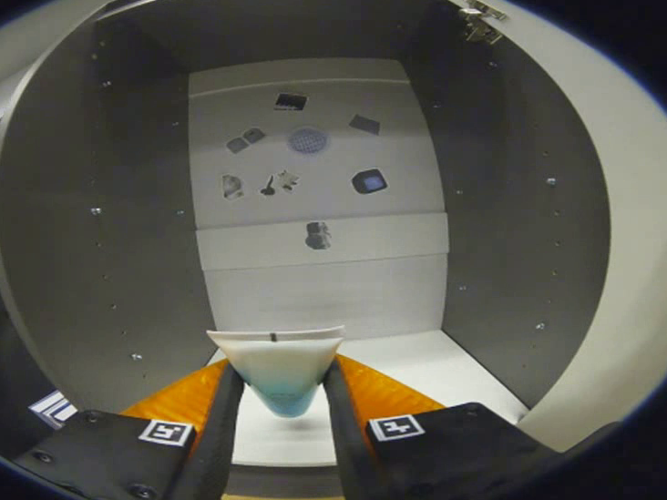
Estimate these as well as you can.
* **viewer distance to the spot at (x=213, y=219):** 389 mm
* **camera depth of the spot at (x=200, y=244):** 390 mm
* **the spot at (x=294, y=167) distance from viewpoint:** 391 mm
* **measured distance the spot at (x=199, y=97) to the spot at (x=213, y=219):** 221 mm
